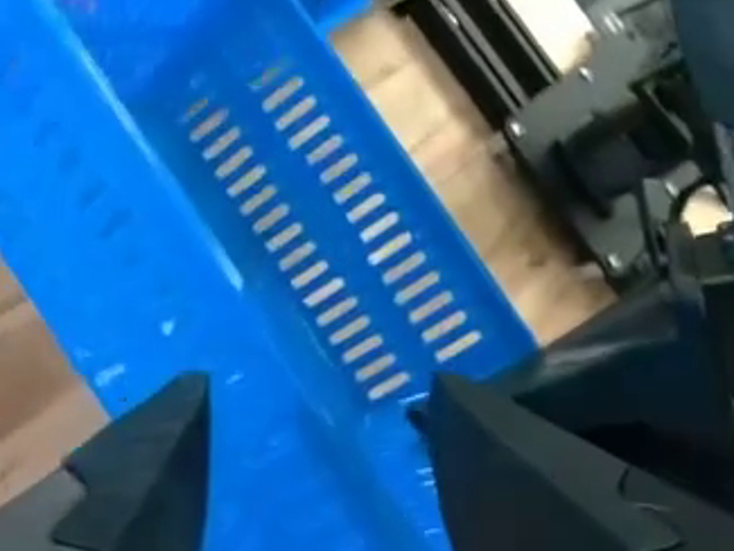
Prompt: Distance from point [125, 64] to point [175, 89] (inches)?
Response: 1.0

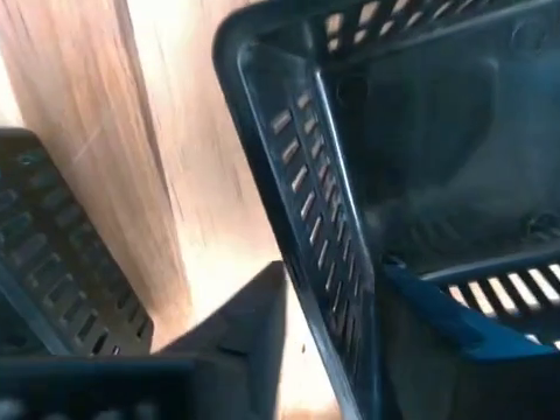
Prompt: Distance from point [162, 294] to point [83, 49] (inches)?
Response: 3.8

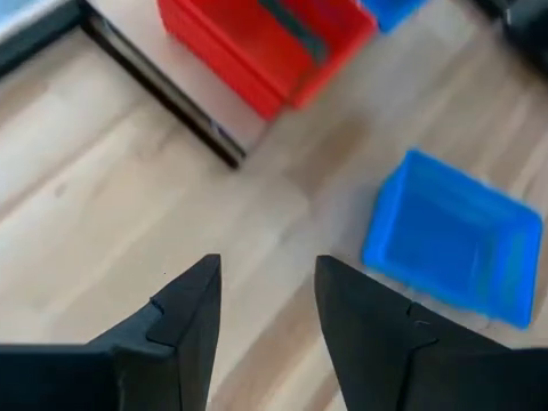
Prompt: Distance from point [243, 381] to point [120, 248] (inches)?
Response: 6.2

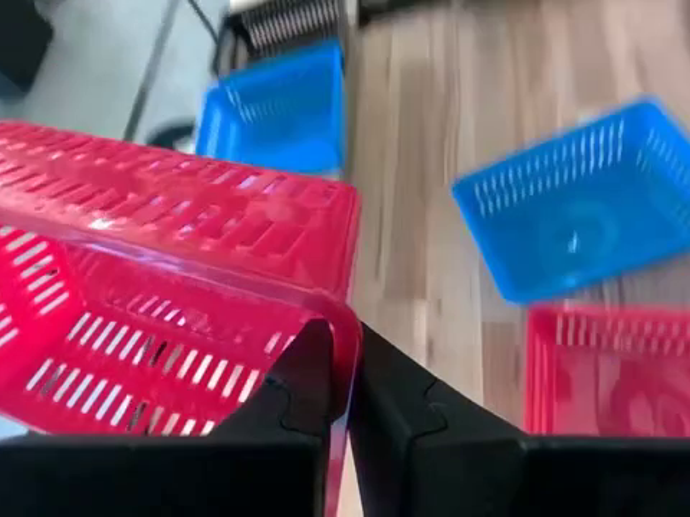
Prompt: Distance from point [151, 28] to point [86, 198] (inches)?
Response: 121.5

